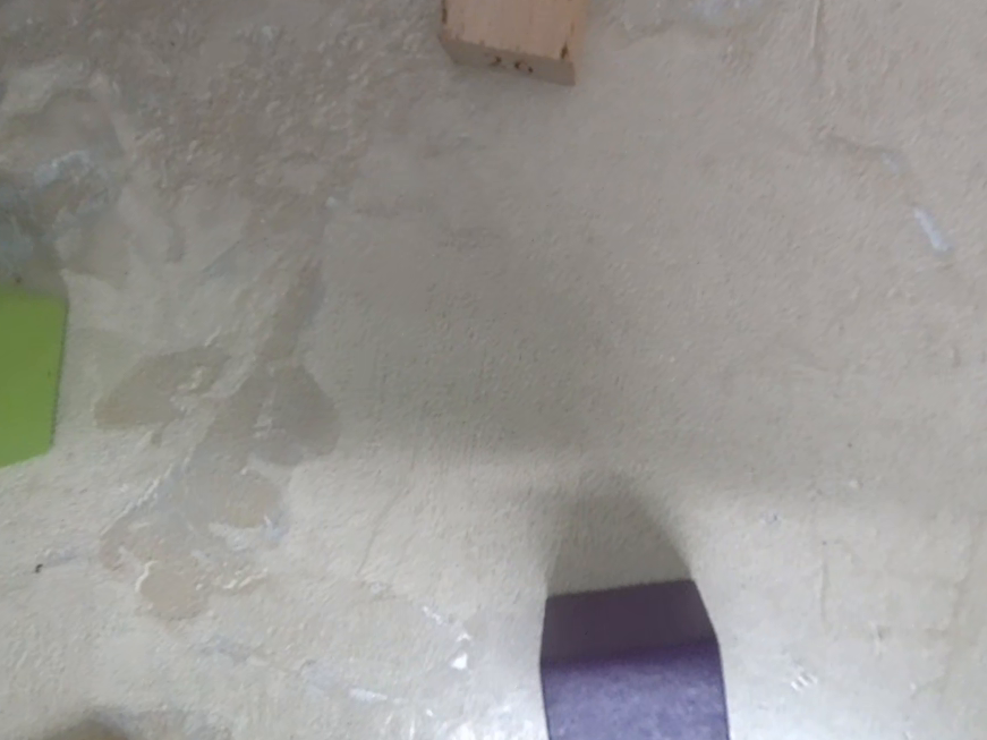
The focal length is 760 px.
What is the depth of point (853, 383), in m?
0.149
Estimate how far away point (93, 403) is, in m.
0.153
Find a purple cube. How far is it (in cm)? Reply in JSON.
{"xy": [635, 699], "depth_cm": 12.6}
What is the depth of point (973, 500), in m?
0.151
